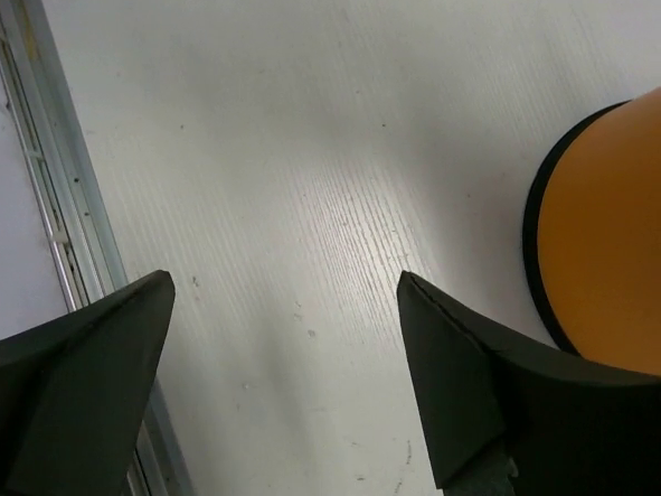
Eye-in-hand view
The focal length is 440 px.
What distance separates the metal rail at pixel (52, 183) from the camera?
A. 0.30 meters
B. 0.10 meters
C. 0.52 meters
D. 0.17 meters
A
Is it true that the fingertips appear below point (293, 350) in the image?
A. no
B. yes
A
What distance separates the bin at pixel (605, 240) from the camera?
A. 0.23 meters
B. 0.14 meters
A
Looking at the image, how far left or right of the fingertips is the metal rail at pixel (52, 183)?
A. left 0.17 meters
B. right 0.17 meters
A
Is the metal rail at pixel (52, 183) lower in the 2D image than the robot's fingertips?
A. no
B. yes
A
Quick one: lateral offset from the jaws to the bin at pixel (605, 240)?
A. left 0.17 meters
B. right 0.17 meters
B
